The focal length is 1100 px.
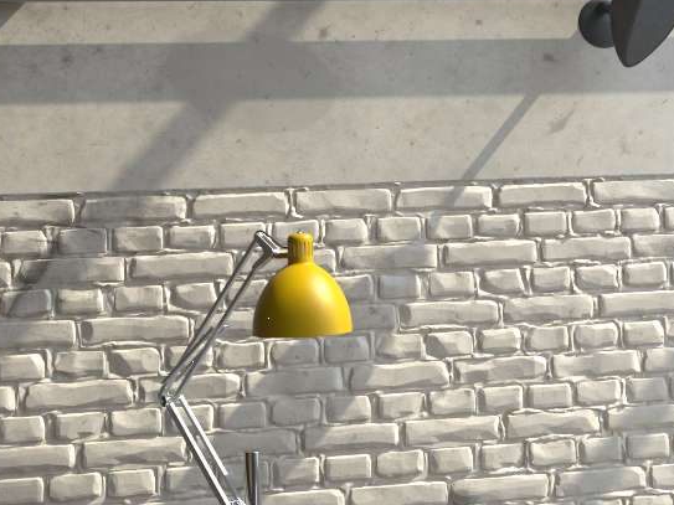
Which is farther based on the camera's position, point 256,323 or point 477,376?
point 477,376

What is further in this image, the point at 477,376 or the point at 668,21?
the point at 477,376

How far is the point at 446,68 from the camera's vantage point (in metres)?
2.95

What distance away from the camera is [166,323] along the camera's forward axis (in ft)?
9.56

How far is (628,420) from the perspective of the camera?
301 centimetres

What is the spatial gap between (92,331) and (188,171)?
469 millimetres

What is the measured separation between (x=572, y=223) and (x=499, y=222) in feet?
0.68

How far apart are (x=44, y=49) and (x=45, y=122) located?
0.19 metres

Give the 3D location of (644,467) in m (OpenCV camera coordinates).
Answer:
(0.84, 0.58, 3.02)

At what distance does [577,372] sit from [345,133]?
905 mm

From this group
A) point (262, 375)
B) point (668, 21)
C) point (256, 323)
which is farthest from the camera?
point (262, 375)

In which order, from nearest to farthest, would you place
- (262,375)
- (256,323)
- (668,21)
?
(256,323) < (668,21) < (262,375)

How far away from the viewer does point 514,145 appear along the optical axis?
9.74 feet

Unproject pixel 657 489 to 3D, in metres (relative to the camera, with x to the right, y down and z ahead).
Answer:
(0.87, 0.64, 3.02)

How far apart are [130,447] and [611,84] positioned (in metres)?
1.60

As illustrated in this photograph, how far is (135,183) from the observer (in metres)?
2.90

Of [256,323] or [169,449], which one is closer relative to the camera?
[256,323]

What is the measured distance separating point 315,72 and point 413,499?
3.78ft

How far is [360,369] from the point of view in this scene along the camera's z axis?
116 inches

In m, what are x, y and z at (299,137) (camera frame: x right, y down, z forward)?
(-0.10, -0.31, 2.93)

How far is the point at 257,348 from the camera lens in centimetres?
293

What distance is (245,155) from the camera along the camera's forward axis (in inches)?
115

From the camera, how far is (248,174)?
2920 mm
